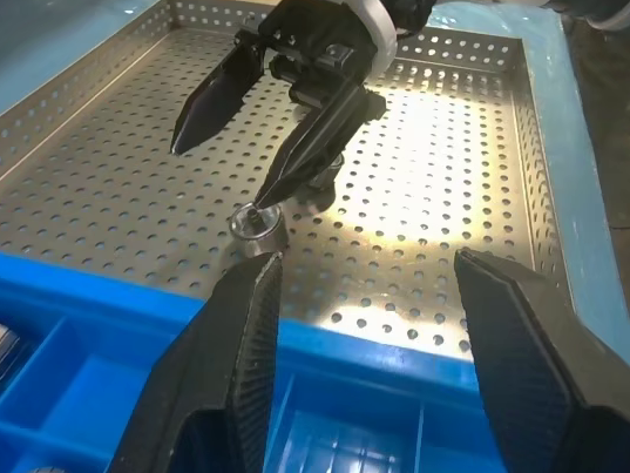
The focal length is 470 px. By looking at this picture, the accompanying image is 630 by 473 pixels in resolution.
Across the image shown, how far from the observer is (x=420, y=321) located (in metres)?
0.27

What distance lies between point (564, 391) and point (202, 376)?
0.164 ft

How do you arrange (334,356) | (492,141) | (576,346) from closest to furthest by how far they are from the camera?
(576,346), (334,356), (492,141)

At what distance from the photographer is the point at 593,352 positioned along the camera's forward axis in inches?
2.62

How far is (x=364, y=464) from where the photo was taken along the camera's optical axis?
0.698ft

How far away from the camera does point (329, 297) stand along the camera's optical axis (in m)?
0.28

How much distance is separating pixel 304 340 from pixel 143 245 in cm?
15.3

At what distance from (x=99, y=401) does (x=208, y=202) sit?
0.16 m

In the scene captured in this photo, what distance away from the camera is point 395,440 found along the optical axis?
21.9 centimetres

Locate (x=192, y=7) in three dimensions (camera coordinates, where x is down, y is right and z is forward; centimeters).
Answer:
(-26.4, -14.1, 52.6)

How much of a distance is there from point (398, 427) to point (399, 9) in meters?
0.21

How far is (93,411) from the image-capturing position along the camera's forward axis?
0.22 metres

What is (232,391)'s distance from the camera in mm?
64

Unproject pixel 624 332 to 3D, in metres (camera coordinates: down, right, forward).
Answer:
(0.058, 0.185, 0.275)

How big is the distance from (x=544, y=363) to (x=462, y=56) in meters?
0.49

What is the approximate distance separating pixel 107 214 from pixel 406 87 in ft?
1.00

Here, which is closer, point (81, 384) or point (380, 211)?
point (81, 384)

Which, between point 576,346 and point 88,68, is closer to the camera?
point 576,346

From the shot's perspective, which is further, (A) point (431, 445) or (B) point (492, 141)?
(B) point (492, 141)

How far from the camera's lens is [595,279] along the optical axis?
30.2 centimetres

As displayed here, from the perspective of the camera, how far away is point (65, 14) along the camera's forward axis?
548 mm

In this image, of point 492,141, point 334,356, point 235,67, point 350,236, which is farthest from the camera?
point 492,141

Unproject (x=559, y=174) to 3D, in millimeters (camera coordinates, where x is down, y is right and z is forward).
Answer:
(-51, 201, 377)
